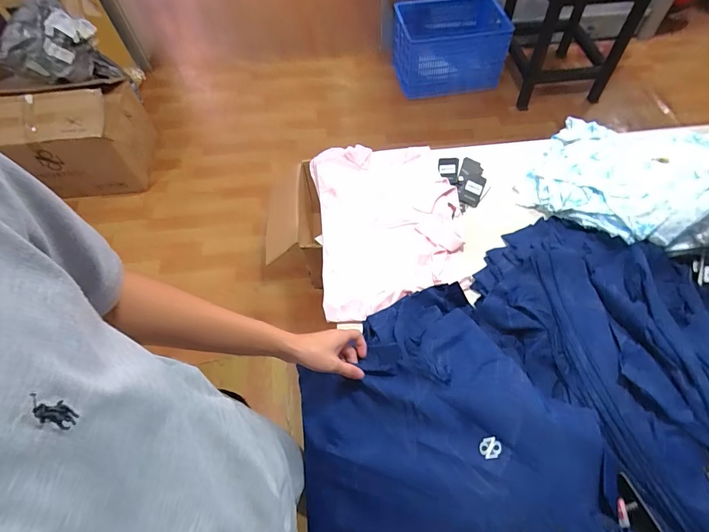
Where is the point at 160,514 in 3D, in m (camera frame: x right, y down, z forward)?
(-0.140, 0.181, 0.290)

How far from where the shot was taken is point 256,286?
172.7cm

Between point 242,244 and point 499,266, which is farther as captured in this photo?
point 242,244

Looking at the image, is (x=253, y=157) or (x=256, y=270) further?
(x=253, y=157)

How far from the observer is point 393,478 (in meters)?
0.556

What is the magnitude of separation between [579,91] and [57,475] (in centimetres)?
255.2

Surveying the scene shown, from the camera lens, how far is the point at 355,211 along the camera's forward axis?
916 millimetres

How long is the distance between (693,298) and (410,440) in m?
0.631

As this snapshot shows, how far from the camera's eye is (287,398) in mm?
1454

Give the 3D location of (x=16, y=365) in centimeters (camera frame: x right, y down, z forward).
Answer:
(-17.2, 5.1, 21.1)

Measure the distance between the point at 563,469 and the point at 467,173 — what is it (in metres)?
0.697

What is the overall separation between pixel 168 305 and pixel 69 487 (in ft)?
1.008

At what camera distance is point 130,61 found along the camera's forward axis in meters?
2.308

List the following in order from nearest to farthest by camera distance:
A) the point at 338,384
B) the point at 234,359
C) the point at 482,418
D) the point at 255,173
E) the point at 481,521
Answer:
1. the point at 481,521
2. the point at 482,418
3. the point at 338,384
4. the point at 234,359
5. the point at 255,173

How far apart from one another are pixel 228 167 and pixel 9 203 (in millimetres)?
1849

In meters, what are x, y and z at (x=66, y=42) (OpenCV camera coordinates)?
(-1.270, -0.995, 1.821)

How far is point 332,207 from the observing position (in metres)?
0.940

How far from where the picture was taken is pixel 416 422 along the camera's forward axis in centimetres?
59.9

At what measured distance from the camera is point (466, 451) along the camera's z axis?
545 millimetres

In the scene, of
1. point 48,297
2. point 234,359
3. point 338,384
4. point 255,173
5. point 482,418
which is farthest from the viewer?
point 255,173

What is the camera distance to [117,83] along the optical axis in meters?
1.982

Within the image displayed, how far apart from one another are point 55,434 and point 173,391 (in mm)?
116

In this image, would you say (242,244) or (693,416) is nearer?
(693,416)
